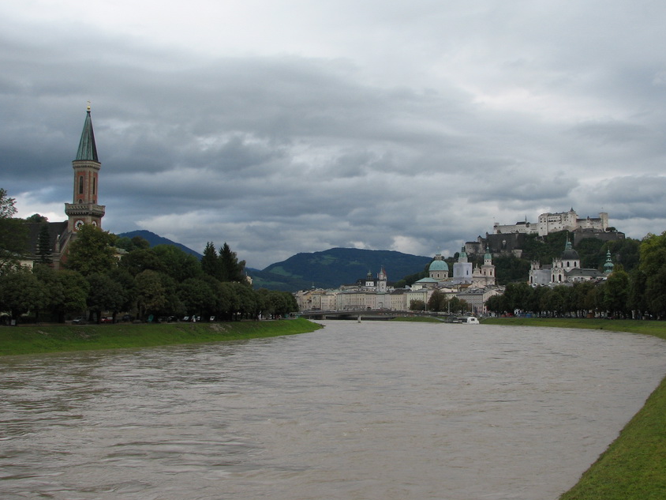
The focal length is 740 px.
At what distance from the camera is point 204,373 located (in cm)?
3822

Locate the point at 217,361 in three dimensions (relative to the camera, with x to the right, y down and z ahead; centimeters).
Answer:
(-721, 694, 4598)

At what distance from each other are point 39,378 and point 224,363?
12248mm

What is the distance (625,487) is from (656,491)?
0.63 meters

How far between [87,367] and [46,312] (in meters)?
22.8

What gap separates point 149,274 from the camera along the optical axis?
226 ft

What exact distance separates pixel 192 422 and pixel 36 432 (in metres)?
4.52

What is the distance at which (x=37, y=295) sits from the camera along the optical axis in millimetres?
53581

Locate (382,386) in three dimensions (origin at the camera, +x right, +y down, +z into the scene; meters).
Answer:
(2.15, 5.94, 32.02)

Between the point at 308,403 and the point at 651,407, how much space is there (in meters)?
11.5

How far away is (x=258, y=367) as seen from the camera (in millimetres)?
41242

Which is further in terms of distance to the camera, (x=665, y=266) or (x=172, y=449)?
(x=665, y=266)

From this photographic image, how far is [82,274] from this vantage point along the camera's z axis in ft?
227

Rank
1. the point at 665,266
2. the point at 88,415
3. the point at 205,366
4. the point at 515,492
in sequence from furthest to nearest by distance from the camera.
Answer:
1. the point at 665,266
2. the point at 205,366
3. the point at 88,415
4. the point at 515,492

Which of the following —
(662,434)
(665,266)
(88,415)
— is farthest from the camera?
(665,266)

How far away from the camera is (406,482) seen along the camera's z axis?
1564 centimetres

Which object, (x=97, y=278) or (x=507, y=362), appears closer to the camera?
(x=507, y=362)

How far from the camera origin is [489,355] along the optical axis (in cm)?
5165

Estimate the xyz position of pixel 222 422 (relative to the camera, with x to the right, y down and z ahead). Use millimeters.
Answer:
(-3416, 5341, 22888)

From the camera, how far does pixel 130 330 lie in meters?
60.7

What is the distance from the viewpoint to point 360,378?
35247 mm

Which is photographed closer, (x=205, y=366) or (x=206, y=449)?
(x=206, y=449)

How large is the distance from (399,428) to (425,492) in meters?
6.62
